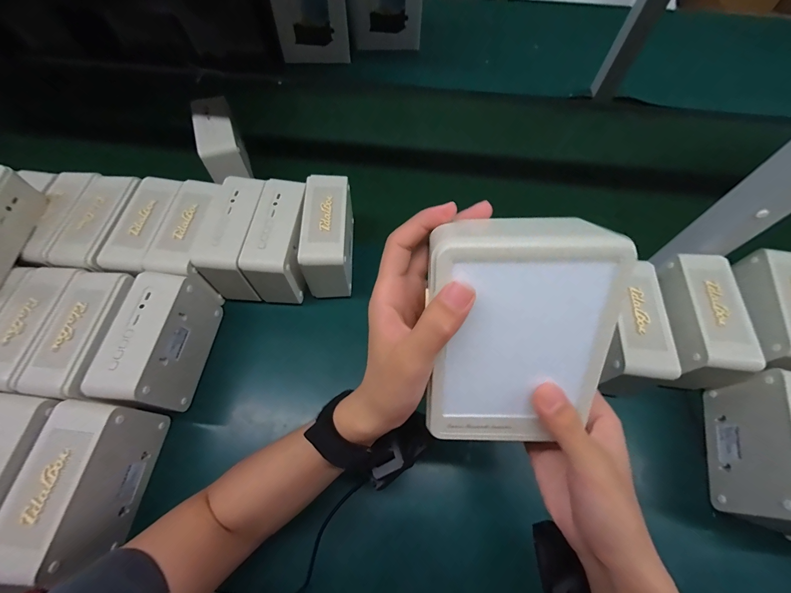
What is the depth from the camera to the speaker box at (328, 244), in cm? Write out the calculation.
Edge pixels: (326, 175), (323, 298)
True span parallel to the image plane ≈ 17.0 cm
Apparent span = sqrt((326 - 323)^2 + (298 - 175)^2) = 123 px
Focal length ≈ 340 px
Distance = focal length * true span / apparent span = 340 * 17.0 / 123 = 47.0 cm
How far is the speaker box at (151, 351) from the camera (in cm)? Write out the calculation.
Edge pixels: (182, 275), (134, 405)
True span parallel to the image plane ≈ 16.3 cm
Apparent span = sqrt((182 - 134)^2 + (405 - 275)^2) = 139 px
Distance = focal length * true span / apparent span = 340 * 16.3 / 139 = 39.9 cm
